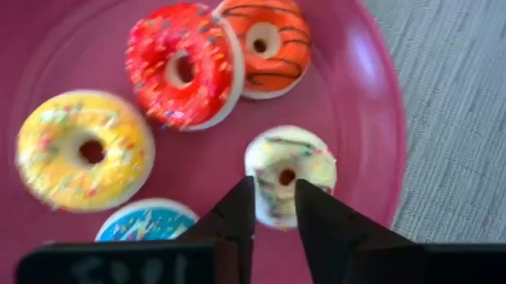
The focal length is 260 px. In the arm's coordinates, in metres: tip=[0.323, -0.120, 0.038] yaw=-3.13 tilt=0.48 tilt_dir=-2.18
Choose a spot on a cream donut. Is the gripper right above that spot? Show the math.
Cream donut: pixel (288, 171)
Spot straight below the gripper: (271, 186)
Error right in the picture ~ 0.009 m
Error up in the picture ~ 0.007 m
Picture right, in the arm's axes = (cos(yaw), sin(yaw)) = (cos(-3.13), sin(-3.13)) = (-1.000, -0.012)
Picture up, in the arm's axes = (-sin(yaw), cos(yaw)) = (0.012, -1.000)
Move = error right * picture right + error up * picture up = 0.009 * (-1.000, -0.012) + 0.007 * (0.012, -1.000) = (-0.009, -0.007) m
New position = tip + move = (0.323, -0.120) + (-0.009, -0.007) = (0.314, -0.127) m
Distance to move = sqrt((-0.009)**2 + (-0.007)**2) = 0.011 m
Lined up (within 0.02 m)? 0.011 < 0.02, so yes
